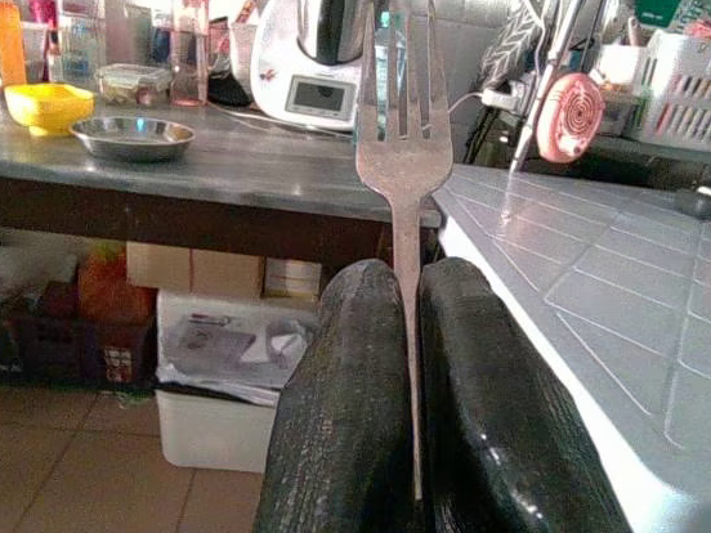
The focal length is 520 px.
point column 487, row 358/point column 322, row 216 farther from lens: point column 322, row 216
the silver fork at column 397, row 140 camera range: 12.7 centimeters
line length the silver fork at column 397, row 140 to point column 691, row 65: 100.6 centimeters
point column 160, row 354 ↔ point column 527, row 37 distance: 95.9 centimeters
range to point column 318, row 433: 5.9 centimeters
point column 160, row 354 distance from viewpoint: 103.6 centimeters
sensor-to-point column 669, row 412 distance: 32.5 centimeters
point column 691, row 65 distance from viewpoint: 89.0 centimeters
